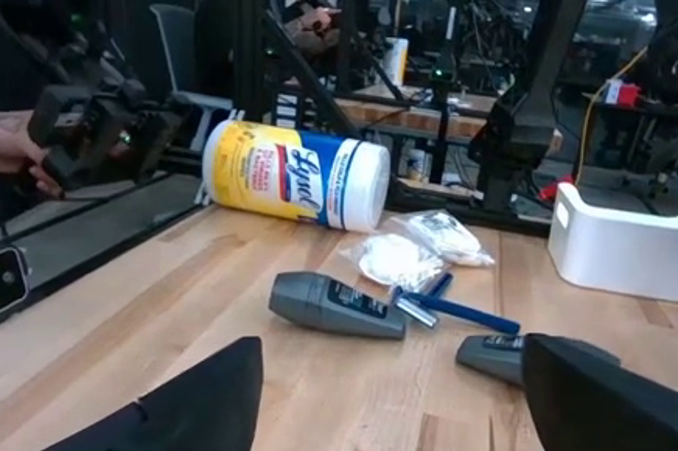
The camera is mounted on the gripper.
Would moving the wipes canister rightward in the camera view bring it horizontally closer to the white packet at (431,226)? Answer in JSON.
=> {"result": "yes"}
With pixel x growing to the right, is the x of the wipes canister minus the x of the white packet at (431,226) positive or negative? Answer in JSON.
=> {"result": "negative"}
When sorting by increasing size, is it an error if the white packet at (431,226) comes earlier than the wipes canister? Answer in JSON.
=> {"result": "no"}
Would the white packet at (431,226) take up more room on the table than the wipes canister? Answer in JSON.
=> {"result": "no"}
